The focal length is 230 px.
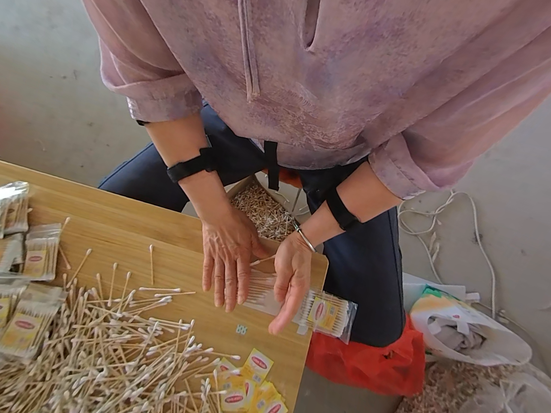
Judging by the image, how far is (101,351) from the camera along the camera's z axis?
1.212 ft

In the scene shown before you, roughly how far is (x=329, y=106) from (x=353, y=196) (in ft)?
0.51

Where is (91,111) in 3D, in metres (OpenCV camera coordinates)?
(-0.806, -0.418, 1.024)

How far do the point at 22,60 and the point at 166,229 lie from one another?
128.9cm

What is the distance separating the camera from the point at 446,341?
26.82 inches

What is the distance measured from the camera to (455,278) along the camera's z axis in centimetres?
90.8

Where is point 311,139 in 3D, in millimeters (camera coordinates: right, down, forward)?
(46, -84, 294)

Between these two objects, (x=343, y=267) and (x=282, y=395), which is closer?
(x=282, y=395)

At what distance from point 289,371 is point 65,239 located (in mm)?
455

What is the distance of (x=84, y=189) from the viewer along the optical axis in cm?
46.4

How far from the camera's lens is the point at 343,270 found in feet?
1.51

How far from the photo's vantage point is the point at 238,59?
20.7 cm

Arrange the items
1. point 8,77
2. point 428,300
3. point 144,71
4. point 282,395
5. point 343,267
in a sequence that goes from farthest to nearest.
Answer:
point 8,77
point 428,300
point 343,267
point 282,395
point 144,71

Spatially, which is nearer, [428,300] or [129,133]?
[428,300]

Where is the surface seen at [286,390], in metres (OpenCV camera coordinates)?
(0.018, 0.296, 0.376)

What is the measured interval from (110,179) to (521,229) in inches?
58.33

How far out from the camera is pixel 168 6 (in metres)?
0.19

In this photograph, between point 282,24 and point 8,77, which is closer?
point 282,24

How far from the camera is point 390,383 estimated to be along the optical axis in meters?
0.70

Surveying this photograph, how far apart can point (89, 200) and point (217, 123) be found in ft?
0.95

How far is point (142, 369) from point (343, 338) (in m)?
0.33

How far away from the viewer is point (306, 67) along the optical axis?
0.591 feet

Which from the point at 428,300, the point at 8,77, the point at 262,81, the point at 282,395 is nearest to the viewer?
the point at 262,81
